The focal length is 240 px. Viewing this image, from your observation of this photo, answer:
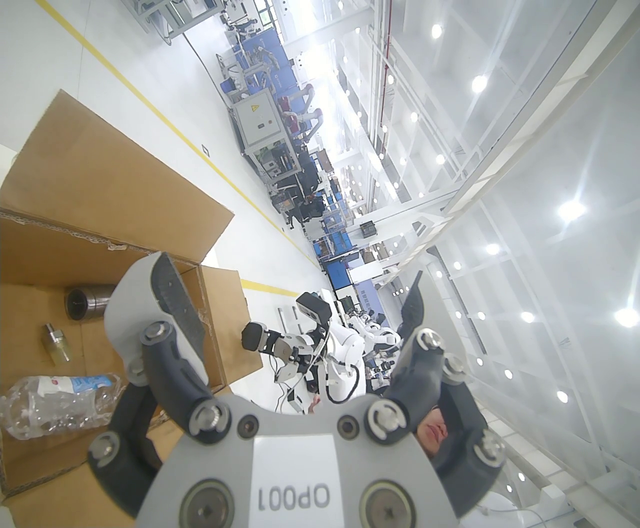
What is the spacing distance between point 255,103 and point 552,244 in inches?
254.14

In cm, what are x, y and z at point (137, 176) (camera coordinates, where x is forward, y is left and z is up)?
(27.5, 19.7, 9.8)

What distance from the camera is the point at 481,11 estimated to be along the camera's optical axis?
142.57 inches

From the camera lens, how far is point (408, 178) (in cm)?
775.2

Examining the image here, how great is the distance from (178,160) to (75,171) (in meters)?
2.202

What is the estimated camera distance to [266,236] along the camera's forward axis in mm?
3823

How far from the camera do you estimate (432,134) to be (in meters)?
6.200

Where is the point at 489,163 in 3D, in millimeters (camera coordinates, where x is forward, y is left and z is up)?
(4593, -3713, 1918)

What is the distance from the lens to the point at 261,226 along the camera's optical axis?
374.2 centimetres

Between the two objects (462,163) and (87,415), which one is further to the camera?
(462,163)

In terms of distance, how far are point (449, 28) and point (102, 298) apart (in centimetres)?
705.4

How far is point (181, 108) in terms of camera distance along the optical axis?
2475mm

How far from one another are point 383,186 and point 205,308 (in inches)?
336.92

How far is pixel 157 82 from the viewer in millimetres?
2163

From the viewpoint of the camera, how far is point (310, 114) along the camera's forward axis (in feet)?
14.705

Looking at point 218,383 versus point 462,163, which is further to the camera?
point 462,163

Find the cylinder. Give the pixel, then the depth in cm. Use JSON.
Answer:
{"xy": [88, 302], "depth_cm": 34.6}

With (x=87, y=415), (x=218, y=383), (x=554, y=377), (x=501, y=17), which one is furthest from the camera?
(x=554, y=377)
